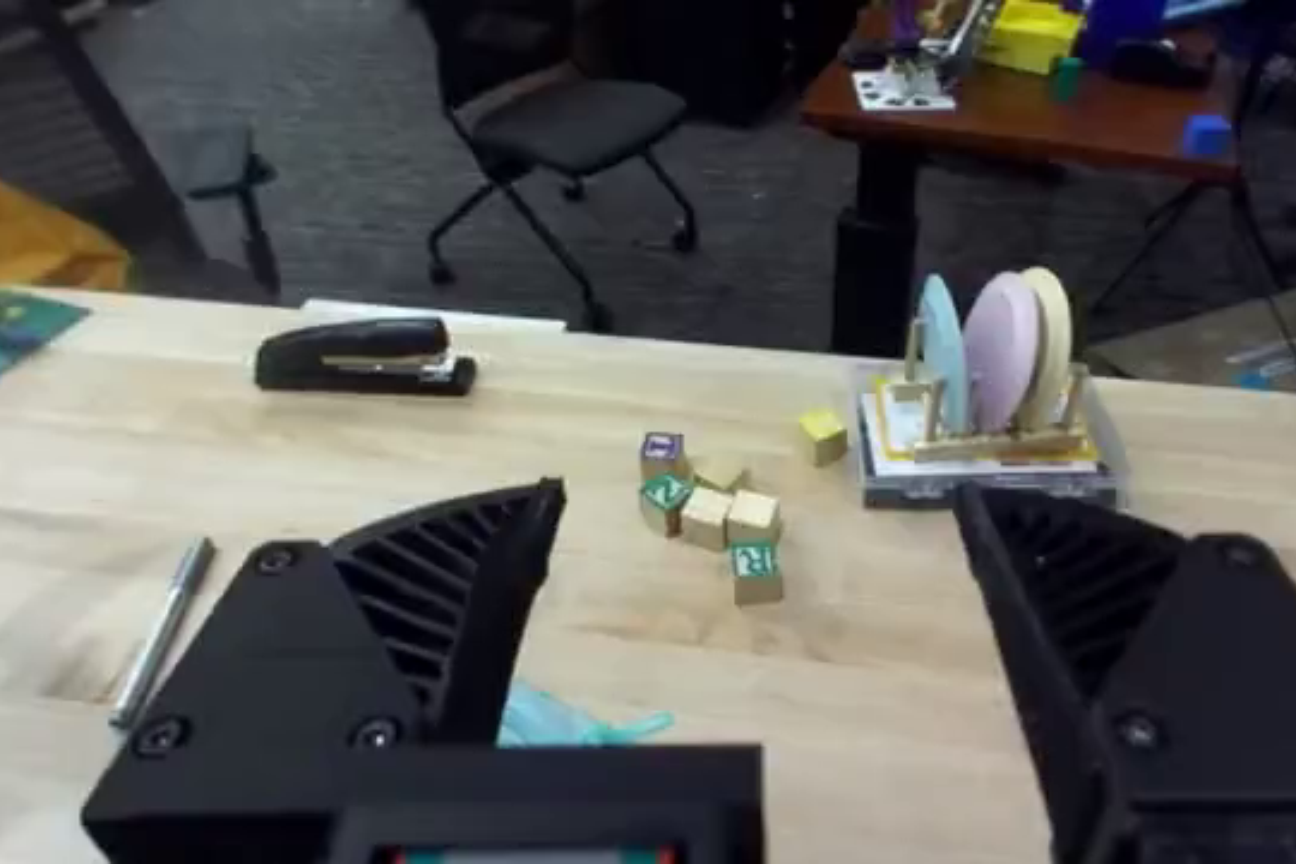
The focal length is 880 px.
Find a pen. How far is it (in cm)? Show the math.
Pixel: (195, 562)
Edge pixels: (116, 728), (205, 539)
Size in pixels = sqrt((205 - 116)**2 + (728 - 539)**2) = 209 px
Physical size ~ 13.6 cm
Distance = focal length * physical size / size in pixels = 880 * 13.6 / 209 = 57.3 cm
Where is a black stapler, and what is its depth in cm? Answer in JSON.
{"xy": [387, 356], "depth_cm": 73.3}
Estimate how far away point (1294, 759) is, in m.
0.103
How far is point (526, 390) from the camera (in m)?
0.760
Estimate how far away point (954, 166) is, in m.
2.964
